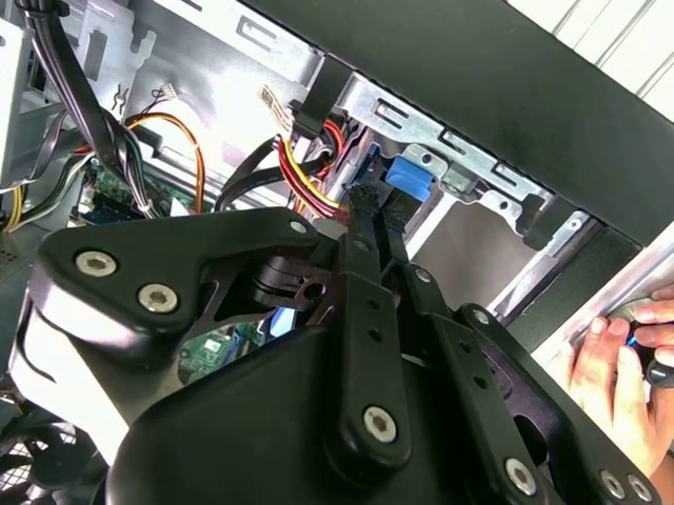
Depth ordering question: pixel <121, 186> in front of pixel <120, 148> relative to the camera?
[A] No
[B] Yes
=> [A]
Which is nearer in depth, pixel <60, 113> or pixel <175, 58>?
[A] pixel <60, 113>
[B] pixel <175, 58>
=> [A]
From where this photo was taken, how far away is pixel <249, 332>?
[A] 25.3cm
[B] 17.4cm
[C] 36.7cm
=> [C]
